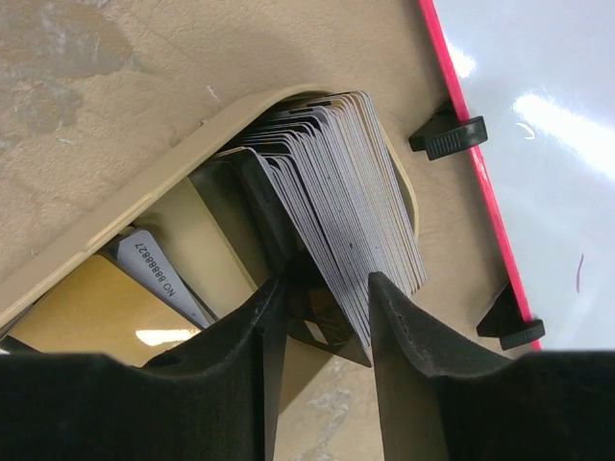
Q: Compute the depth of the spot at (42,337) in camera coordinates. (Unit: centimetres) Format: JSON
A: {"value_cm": 13.7}
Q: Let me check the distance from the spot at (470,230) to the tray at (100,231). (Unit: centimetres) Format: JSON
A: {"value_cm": 22.8}
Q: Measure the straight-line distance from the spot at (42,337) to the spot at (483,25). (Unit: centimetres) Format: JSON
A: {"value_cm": 22.2}
